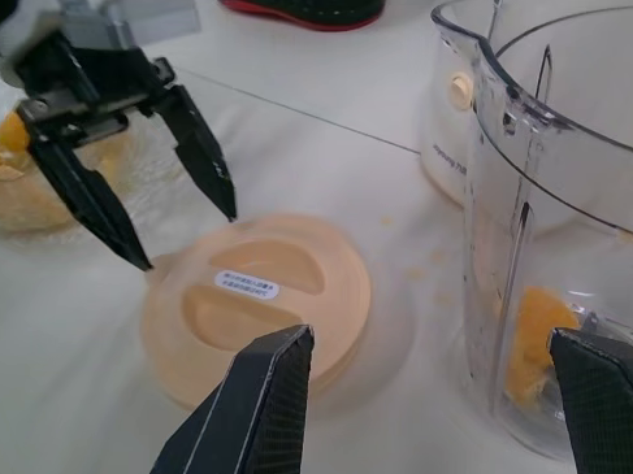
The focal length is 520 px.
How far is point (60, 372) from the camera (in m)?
0.286
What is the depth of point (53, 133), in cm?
23.0
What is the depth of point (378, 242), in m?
0.339
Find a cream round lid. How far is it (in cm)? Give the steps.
Position in the image: (267, 274)
Opposite edges: (141, 323), (371, 293)
Size in the image = √((371 - 141)² + (323 - 293)²) = 232 px
Actual size ≈ 12.8 cm
Depth = focal length × actual size / size in the image = 520 × 12.8 / 232 = 28.7 cm
